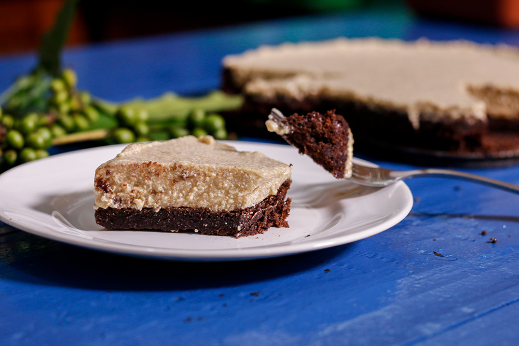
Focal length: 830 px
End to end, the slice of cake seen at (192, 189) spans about 3.5 inches.
